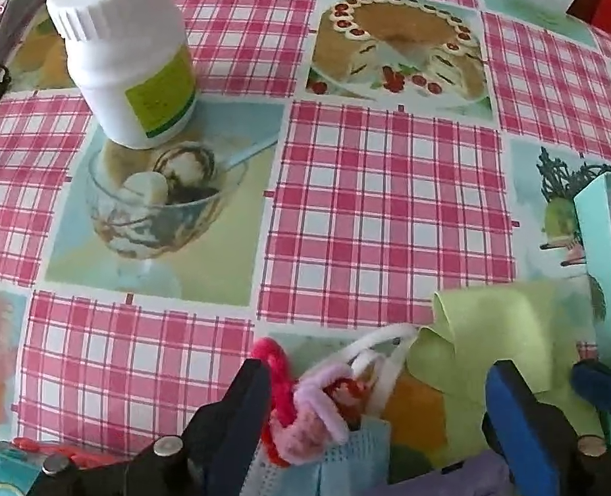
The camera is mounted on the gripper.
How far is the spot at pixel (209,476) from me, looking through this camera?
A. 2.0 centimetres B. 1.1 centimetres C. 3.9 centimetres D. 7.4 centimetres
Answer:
D
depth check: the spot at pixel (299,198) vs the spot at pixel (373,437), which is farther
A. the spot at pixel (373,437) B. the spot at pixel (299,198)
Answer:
B
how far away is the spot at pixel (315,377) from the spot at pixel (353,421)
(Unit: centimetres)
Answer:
2.4 centimetres
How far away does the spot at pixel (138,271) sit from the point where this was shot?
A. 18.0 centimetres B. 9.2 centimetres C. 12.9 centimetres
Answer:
A
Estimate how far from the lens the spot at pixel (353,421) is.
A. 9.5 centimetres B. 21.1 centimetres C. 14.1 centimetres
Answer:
C
